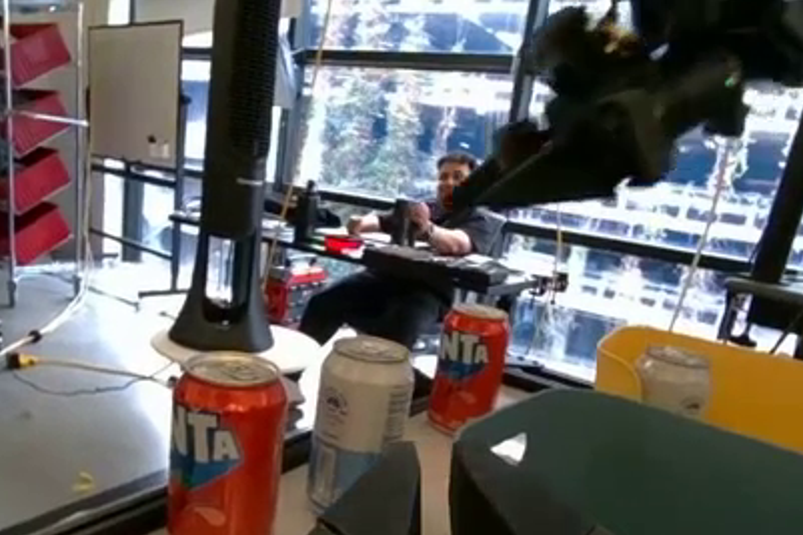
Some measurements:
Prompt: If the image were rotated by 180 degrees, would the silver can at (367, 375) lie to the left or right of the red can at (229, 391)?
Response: Left

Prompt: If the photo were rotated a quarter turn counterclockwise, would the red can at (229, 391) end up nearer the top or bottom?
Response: Bottom

